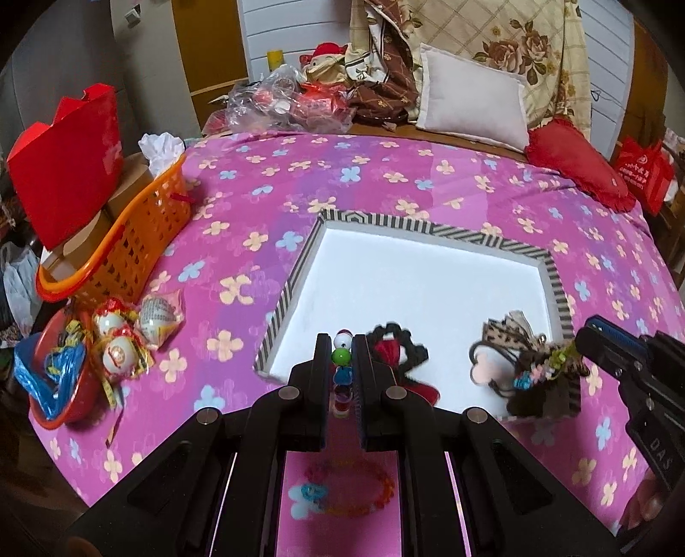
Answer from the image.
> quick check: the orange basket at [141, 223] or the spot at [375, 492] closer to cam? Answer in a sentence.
Of the two, the orange basket at [141, 223] and the spot at [375, 492], the one nearest the camera is the spot at [375, 492].
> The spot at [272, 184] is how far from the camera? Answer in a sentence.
Looking through the camera, the spot at [272, 184] is about 455 mm away.
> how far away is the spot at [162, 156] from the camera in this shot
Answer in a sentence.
Looking through the camera, the spot at [162, 156] is about 315 mm away.
